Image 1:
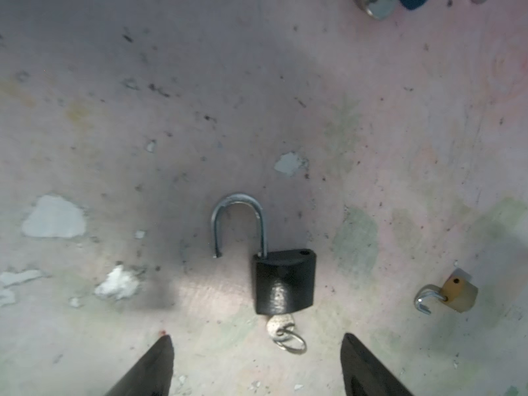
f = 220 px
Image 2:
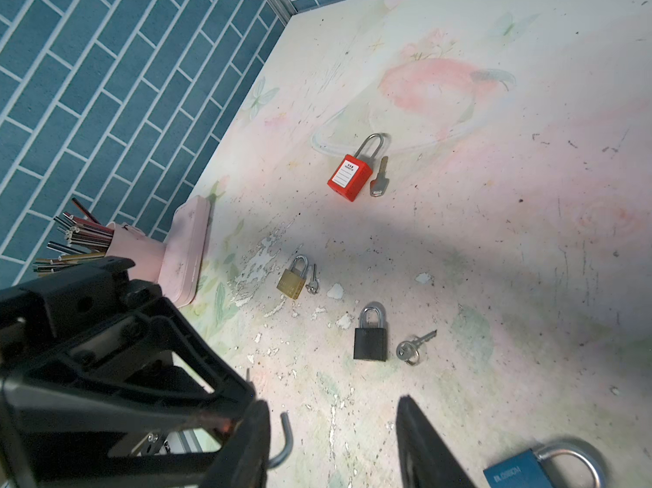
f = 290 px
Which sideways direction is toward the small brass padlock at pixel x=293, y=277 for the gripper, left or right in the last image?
left
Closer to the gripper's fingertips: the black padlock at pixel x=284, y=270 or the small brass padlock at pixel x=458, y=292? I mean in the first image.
the black padlock
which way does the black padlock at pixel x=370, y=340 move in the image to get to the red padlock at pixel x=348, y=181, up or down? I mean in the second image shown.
up
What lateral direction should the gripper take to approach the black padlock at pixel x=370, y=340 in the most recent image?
right
